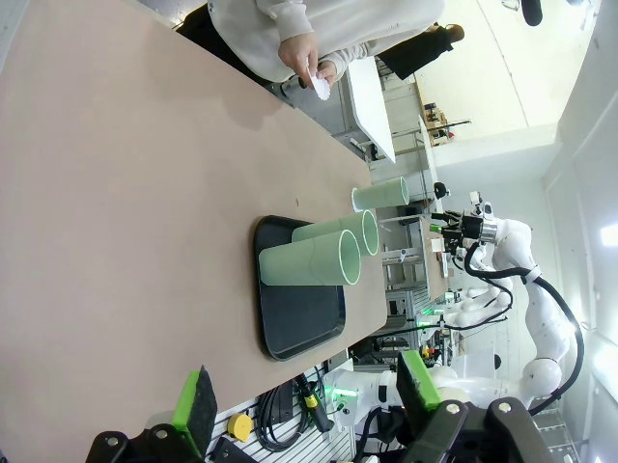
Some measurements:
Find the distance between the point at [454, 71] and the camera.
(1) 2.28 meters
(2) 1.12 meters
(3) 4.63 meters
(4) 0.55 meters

(3)

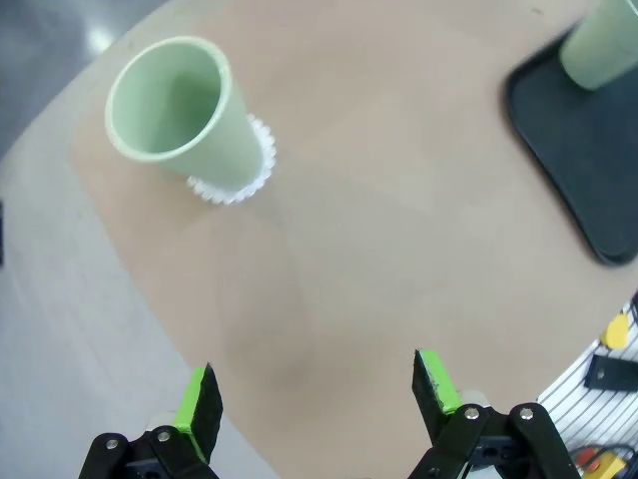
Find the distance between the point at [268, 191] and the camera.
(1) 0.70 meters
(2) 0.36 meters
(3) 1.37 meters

(2)

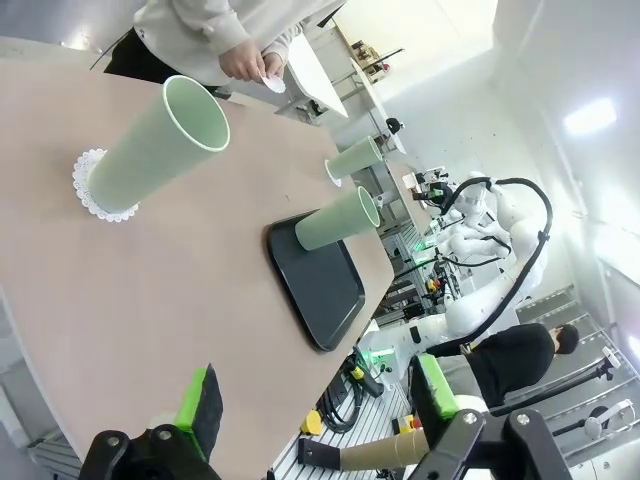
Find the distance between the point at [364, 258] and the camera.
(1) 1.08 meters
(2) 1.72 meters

(1)

